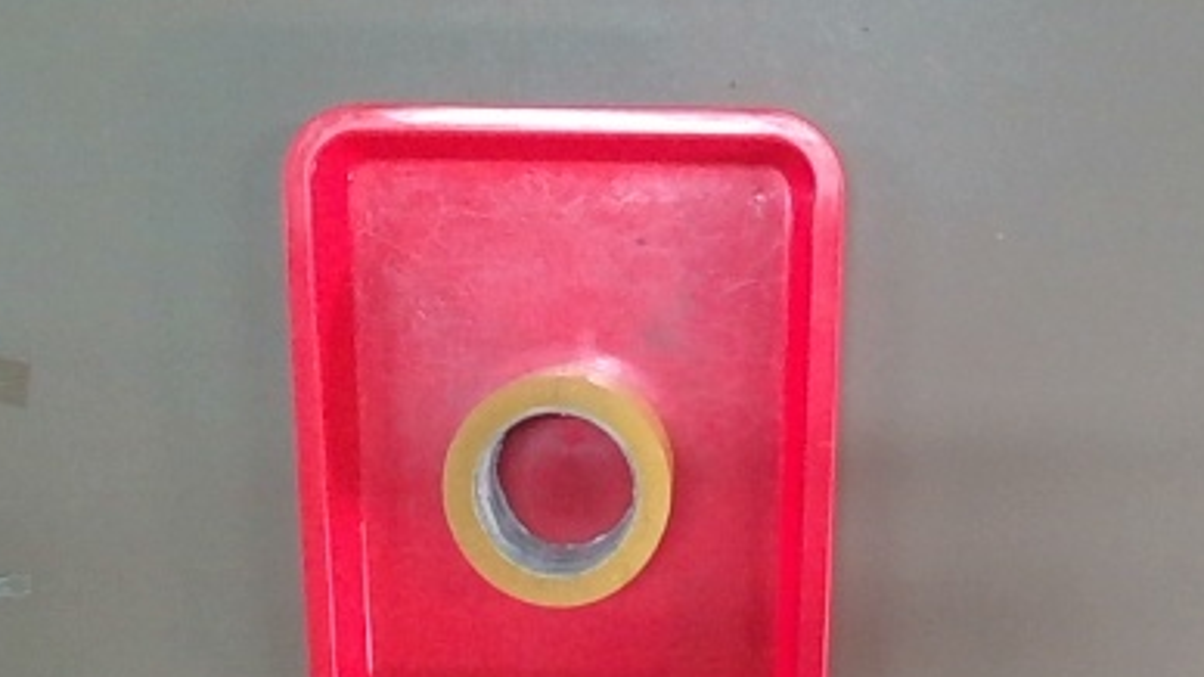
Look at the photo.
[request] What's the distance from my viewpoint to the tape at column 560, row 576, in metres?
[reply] Around 0.585 metres.
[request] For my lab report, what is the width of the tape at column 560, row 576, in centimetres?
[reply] Around 11.0 centimetres.
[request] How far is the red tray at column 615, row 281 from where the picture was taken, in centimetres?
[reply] Around 60.0 centimetres.
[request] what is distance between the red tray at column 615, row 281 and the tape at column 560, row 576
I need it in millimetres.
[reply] Around 149 millimetres.
